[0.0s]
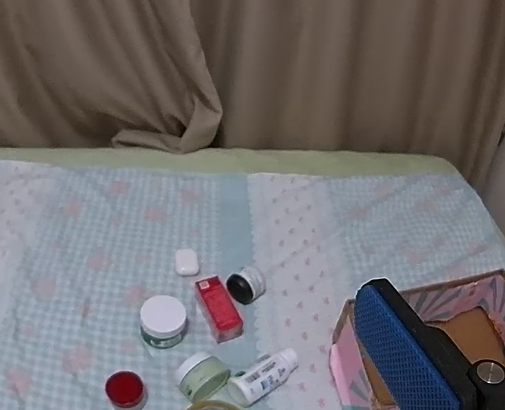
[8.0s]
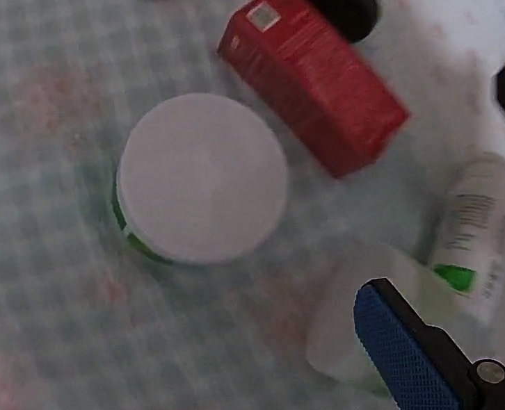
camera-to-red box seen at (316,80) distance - 8.2 in
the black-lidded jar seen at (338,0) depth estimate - 8.9 in
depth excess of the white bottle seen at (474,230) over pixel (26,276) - 1.5 in
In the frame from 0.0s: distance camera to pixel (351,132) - 45.1 in
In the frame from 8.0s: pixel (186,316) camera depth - 8.2 in
